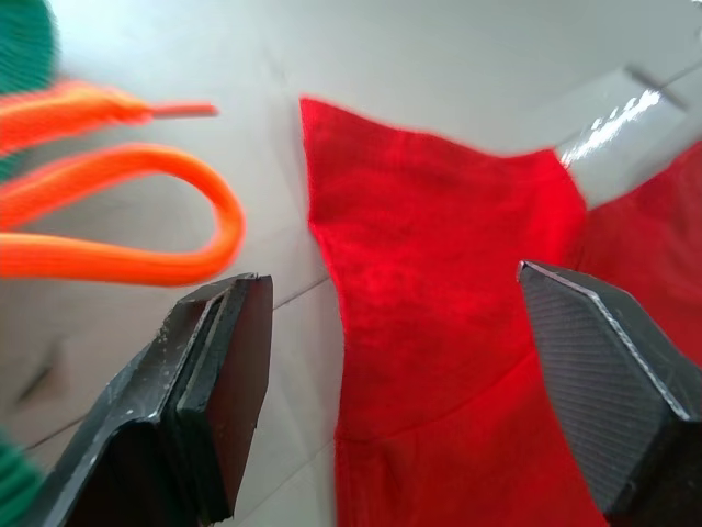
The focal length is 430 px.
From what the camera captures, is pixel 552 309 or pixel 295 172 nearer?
pixel 552 309

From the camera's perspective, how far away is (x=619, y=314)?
0.070m

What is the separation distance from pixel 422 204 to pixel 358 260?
38 millimetres

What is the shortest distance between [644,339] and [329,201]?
10.6 cm

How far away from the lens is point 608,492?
66 mm

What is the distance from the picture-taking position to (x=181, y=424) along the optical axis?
0.057 m

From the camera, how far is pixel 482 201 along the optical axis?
178 millimetres

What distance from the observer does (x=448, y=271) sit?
0.516ft

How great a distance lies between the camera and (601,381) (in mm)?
68

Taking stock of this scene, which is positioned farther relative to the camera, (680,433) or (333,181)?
(333,181)

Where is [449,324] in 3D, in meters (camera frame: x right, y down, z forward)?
(0.033, 0.021, 0.146)

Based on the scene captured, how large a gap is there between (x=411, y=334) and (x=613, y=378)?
78 millimetres

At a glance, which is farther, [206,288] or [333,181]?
[333,181]

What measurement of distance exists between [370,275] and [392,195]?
35mm

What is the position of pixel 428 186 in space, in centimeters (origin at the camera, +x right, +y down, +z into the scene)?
(3.0, -3.0, 17.0)

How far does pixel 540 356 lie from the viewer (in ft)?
0.301

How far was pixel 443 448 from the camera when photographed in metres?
0.129
